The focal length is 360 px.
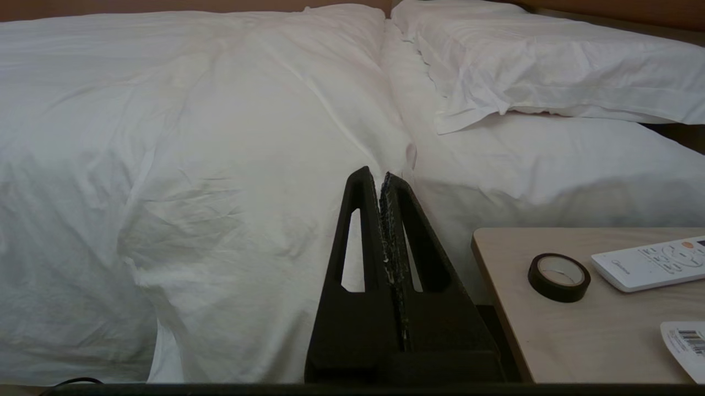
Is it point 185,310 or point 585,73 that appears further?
point 585,73

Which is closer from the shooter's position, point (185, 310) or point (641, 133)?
point (185, 310)

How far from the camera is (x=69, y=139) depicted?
1.673ft

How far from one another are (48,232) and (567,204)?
724 millimetres

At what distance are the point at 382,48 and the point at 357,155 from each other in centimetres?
79.9

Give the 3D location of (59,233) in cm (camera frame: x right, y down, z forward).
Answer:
(-41.7, 4.8, 50.1)

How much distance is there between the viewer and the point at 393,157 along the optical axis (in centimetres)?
39.3

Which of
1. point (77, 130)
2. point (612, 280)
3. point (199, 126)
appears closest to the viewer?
point (612, 280)

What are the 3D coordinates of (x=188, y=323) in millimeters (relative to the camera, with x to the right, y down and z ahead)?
(-194, 146, 417)

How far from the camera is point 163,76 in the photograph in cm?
69.1

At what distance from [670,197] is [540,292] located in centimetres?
29.0

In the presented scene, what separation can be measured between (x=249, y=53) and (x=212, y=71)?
0.076 meters

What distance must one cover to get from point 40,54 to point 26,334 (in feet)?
2.292

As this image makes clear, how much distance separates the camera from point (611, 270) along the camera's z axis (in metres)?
0.364

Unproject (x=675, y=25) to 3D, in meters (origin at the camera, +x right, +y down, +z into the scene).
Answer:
(0.584, -0.316, 0.640)

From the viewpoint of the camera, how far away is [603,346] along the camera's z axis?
1.008 feet

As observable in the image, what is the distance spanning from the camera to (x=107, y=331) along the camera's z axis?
0.553 metres

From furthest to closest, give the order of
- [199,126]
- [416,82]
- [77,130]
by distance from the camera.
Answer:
1. [416,82]
2. [77,130]
3. [199,126]

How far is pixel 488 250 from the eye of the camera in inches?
16.68

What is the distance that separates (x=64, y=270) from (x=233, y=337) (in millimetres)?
312

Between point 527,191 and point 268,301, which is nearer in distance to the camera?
point 268,301

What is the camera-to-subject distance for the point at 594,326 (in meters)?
0.324

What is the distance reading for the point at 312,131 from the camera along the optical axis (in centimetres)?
43.3
